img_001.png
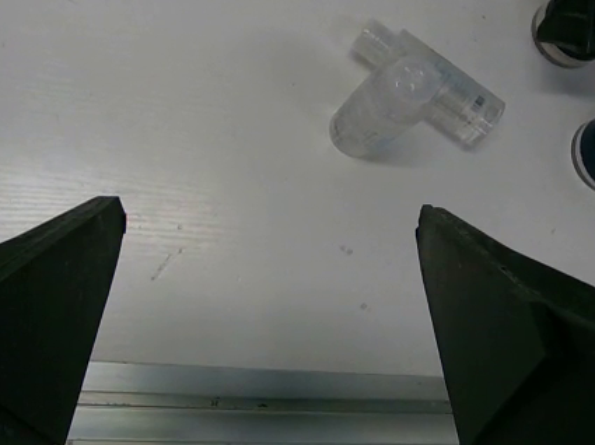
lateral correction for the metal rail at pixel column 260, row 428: left by 0.012 m
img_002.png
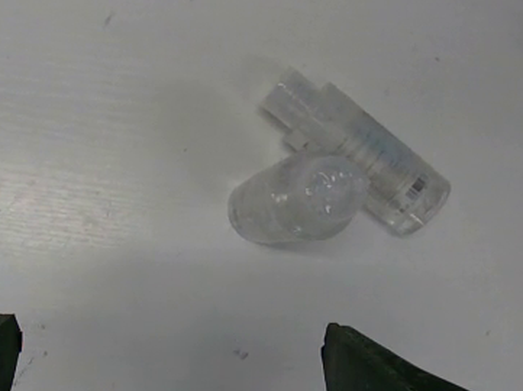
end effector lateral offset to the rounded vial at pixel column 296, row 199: right by 0.049 m
